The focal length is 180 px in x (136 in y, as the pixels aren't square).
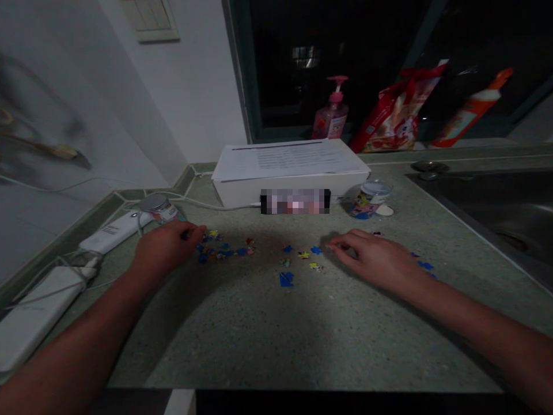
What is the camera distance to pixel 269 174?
15.69 inches

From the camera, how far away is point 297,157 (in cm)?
44.4

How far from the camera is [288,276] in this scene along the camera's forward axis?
32.5 cm

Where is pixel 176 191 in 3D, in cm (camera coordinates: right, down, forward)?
(-28.9, -5.9, 49.4)

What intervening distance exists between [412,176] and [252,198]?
50.0cm

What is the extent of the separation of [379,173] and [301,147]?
285 mm

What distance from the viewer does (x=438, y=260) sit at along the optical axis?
351 millimetres

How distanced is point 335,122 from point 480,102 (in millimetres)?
368

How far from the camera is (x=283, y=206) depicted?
439mm

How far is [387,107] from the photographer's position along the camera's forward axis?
51.4 centimetres

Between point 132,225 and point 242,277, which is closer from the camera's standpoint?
point 242,277

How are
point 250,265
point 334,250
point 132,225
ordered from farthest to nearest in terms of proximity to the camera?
point 132,225, point 250,265, point 334,250

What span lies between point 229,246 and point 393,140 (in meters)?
0.595

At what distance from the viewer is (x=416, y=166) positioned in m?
0.612

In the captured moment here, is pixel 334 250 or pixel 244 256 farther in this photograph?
pixel 244 256

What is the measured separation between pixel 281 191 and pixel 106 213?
0.484m

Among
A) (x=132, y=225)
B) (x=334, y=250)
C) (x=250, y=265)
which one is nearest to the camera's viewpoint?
(x=334, y=250)

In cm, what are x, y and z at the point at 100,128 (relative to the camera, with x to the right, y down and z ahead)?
(-35.5, -20.9, 33.0)

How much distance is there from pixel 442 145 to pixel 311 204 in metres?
0.543

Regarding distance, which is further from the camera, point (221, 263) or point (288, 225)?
point (288, 225)

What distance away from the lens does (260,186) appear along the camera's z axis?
42.9 centimetres

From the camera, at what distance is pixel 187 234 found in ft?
0.971

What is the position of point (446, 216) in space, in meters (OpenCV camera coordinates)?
(0.389, 0.027, 0.440)
